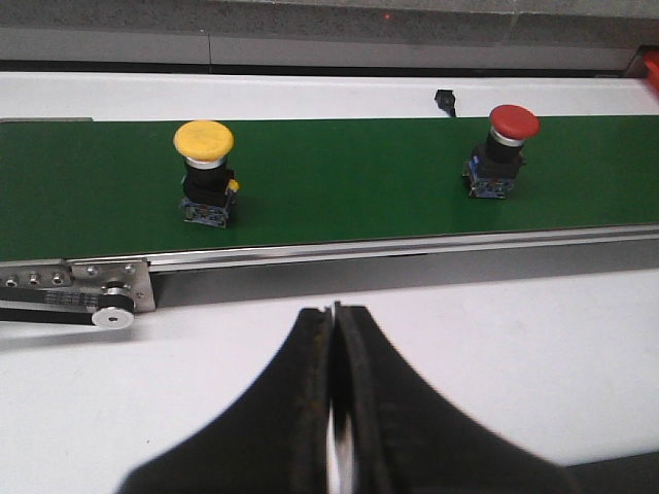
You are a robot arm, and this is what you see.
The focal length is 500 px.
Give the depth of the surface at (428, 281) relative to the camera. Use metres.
0.453
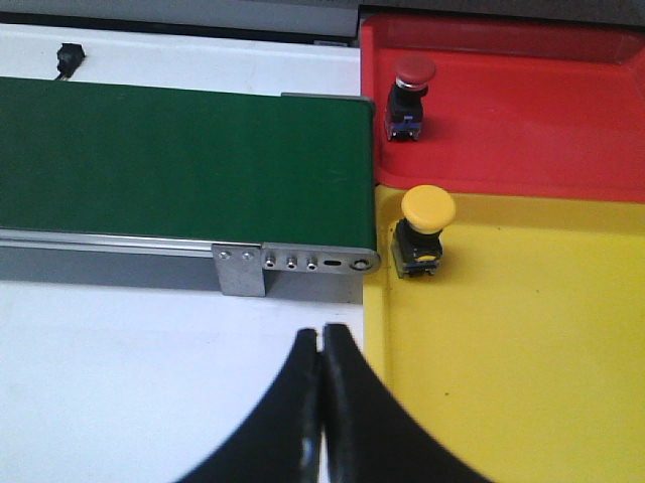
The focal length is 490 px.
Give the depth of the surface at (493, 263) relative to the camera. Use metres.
0.406
